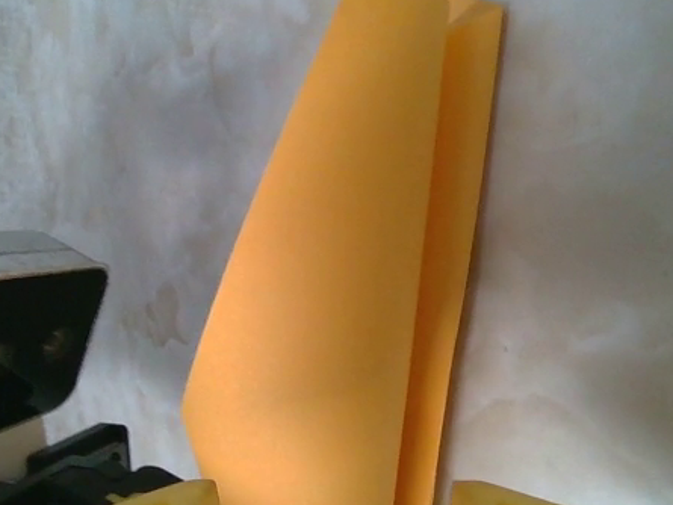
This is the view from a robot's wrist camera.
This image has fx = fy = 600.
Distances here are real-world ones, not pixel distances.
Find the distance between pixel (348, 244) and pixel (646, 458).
6.1 cm
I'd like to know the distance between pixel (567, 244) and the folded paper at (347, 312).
4.1 cm
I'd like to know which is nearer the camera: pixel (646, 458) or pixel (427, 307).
Pixel (646, 458)
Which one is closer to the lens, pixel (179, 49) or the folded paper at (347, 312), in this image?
The folded paper at (347, 312)
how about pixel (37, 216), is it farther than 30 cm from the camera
Yep
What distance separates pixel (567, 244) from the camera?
10.5 cm
